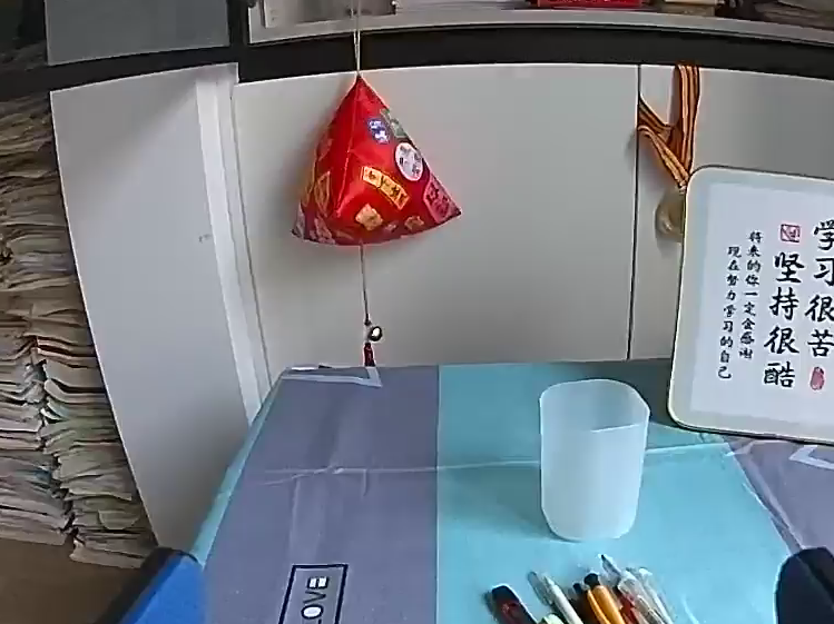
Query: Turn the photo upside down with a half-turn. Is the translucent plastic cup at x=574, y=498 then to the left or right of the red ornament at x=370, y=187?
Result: left
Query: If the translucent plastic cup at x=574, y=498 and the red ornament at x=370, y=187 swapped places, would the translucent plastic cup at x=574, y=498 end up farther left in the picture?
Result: yes
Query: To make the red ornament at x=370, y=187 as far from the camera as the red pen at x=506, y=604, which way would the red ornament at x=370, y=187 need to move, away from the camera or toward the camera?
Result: toward the camera
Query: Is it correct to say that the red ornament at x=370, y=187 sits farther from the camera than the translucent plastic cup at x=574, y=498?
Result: yes
